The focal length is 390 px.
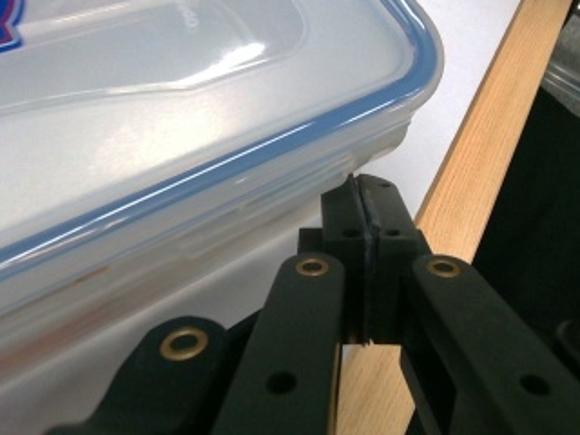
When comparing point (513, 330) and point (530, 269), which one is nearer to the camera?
point (513, 330)

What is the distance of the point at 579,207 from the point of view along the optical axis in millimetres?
272

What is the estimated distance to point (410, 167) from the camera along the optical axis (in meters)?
0.161

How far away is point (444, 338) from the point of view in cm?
6.1

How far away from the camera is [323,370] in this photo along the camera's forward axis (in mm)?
54

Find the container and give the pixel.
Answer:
[169,136]

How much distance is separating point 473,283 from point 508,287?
219 millimetres

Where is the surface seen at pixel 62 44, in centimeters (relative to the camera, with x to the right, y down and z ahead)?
(-8.2, -6.3, 14.9)

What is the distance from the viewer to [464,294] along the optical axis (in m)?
0.066

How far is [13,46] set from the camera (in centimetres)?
14.5

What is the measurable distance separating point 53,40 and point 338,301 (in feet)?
0.480

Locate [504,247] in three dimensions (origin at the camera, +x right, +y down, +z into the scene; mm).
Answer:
(150, 21, 261)

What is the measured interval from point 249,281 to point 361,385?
0.174ft

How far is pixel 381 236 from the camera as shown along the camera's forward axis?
84 mm

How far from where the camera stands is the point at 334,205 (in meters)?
0.102

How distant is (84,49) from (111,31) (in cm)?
1.2

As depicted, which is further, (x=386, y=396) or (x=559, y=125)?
(x=559, y=125)
